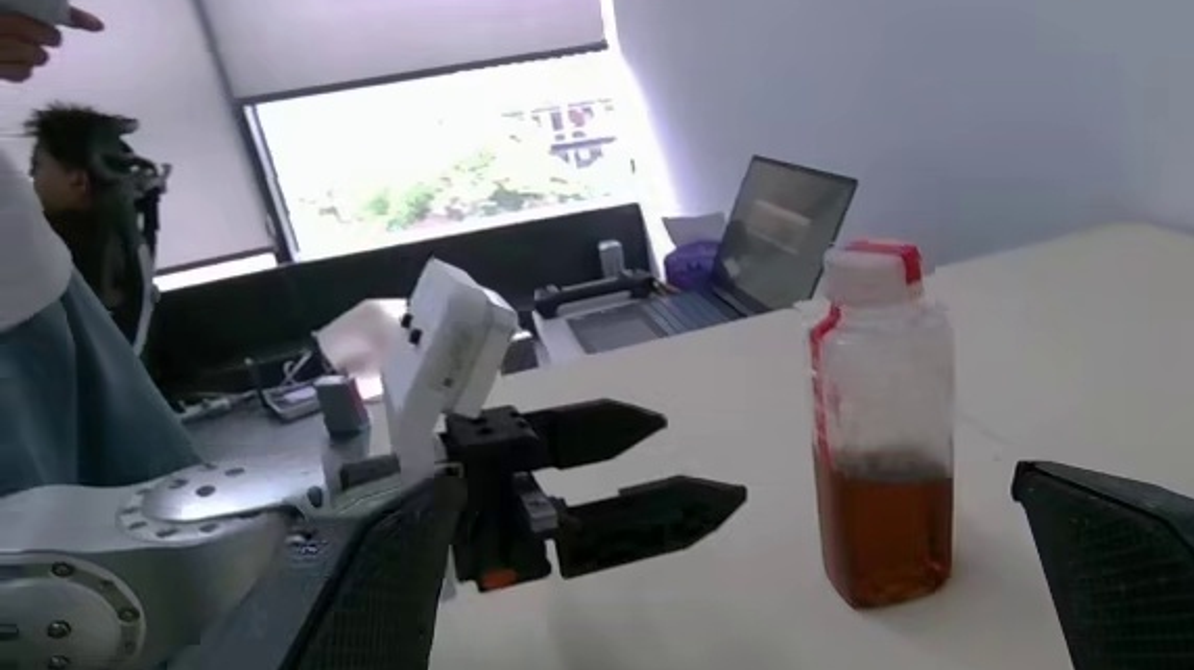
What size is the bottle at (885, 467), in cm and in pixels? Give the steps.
True span ≈ 15.9 cm
Edges: (877, 242), (891, 603)
Apparent span = √((891 - 877)² + (603 - 242)²) = 361 px
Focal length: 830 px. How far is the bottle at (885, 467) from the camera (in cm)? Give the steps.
Depth = focal length × true span / apparent span = 830 × 15.9 / 361 = 36.6 cm
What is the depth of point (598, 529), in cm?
29.1
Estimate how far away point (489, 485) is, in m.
0.28
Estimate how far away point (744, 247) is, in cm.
102.5
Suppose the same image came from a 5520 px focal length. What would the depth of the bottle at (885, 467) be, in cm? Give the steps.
Depth = focal length × true span / apparent span = 5520 × 15.9 / 361 = 243.1 cm
